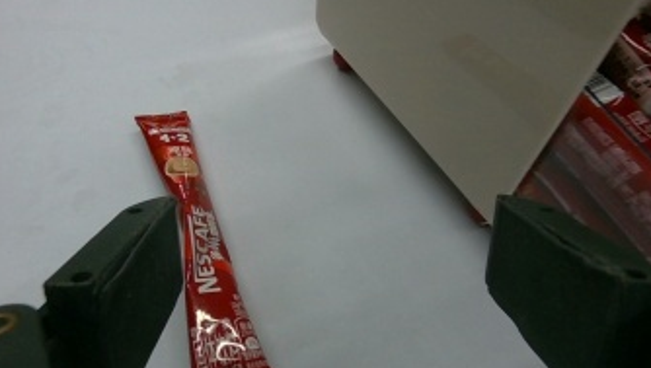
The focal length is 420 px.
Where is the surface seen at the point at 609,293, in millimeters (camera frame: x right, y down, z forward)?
(44, 17, 67)

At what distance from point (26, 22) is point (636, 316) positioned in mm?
350

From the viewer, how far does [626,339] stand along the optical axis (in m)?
0.07

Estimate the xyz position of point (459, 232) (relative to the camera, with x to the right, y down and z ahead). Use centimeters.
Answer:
(5.7, 2.1, 18.4)

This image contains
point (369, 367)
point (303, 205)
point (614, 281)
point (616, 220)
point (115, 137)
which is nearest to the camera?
point (614, 281)

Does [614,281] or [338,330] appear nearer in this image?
[614,281]

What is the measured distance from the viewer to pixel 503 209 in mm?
93

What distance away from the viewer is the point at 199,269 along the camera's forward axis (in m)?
0.15

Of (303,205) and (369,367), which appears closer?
(369,367)

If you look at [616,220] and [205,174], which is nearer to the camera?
[616,220]

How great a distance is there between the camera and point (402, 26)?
0.17 m

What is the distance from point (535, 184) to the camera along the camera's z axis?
0.14 m

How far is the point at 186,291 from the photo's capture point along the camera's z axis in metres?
0.14

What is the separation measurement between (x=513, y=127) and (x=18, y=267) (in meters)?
0.19

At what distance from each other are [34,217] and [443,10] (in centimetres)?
18.7

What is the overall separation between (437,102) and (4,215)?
0.626ft

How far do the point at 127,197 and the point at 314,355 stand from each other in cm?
10.8

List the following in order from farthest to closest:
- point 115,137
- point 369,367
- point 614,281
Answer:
point 115,137 → point 369,367 → point 614,281

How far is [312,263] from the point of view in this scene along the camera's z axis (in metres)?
0.17

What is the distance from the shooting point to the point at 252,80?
0.801ft

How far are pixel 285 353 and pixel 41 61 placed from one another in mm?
232

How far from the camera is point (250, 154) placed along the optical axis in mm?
207

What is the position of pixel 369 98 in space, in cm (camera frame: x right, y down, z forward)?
(2.4, -4.8, 23.9)
